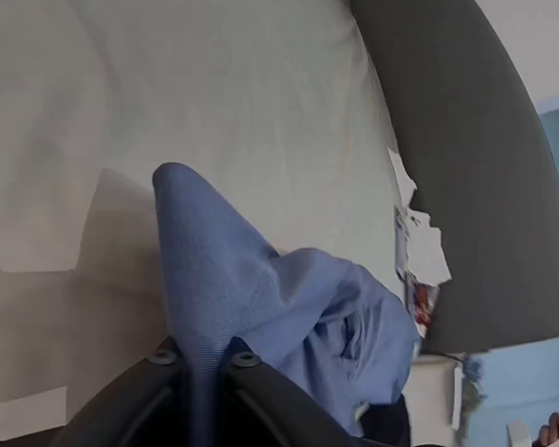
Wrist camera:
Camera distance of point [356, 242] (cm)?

46.7 centimetres.

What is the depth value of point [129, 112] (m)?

0.162 metres.

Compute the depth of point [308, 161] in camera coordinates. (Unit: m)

0.364 metres.

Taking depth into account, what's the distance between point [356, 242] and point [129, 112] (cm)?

37.8 centimetres.

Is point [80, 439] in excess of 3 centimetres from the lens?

Yes.

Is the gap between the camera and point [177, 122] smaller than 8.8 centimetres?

No.

